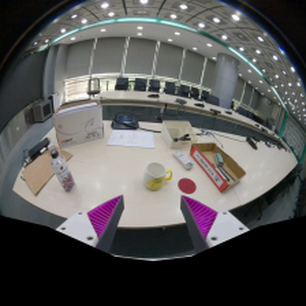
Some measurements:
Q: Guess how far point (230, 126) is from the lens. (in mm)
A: 2330
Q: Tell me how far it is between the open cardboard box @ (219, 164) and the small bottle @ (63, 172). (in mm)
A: 805
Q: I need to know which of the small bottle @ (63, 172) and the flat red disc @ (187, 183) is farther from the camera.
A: flat red disc
